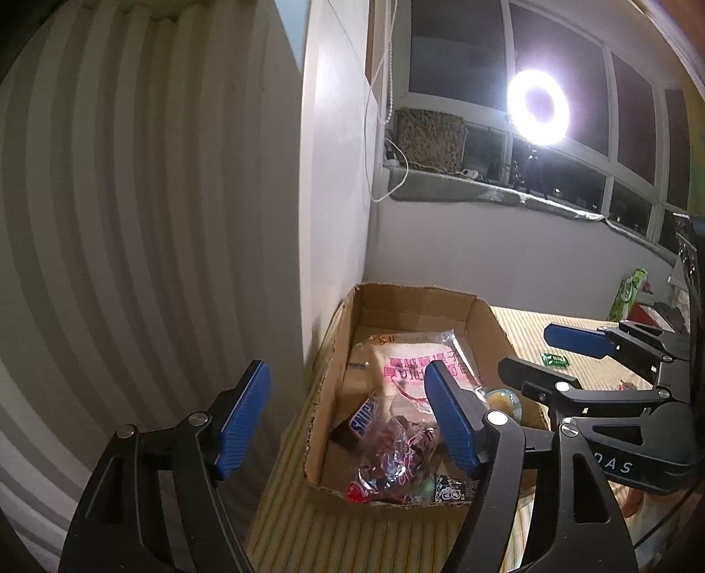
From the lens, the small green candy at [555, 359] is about 28.9 centimetres away.
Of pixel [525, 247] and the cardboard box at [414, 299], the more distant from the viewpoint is pixel [525, 247].
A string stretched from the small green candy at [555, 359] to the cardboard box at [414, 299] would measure 22.8 centimetres.
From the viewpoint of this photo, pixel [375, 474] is 12.0 centimetres away.
